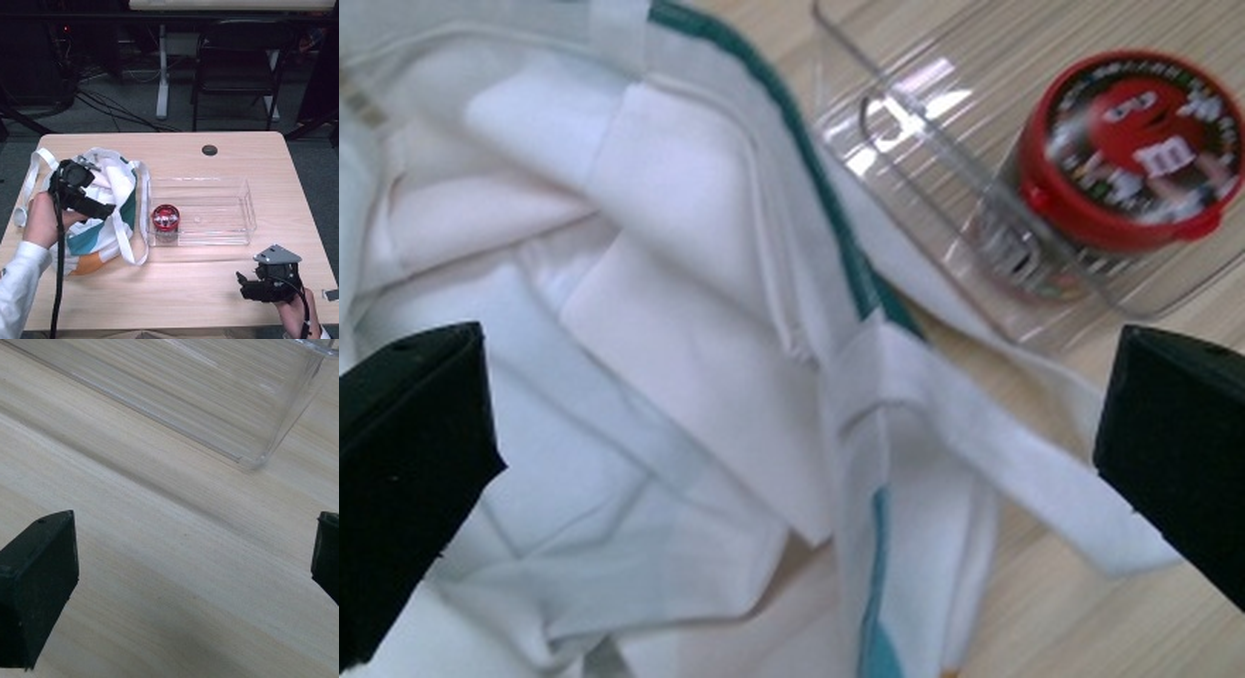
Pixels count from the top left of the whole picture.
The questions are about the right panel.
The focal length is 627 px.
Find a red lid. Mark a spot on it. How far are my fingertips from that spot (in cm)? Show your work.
Where the fingertips would meet: pixel (805, 356), depth ≈ 11.2 cm
Red lid: pixel (1137, 145), depth ≈ 19.0 cm
Ahead = object depth - fingertip depth = 19.0 - 11.2 = 7.8 cm
Right of the fingertips ≈ 10.9 cm
Down from the fingertips ≈ -6.4 cm
Distance = √(ahead² + right² + down²) = √(7.8² + 10.9² + (-6.4)²) = 14.9 cm
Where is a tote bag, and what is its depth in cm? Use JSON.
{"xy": [616, 360], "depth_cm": 26.5}
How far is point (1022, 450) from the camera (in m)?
0.171
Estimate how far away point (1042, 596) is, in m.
0.235
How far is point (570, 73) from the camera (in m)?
0.252
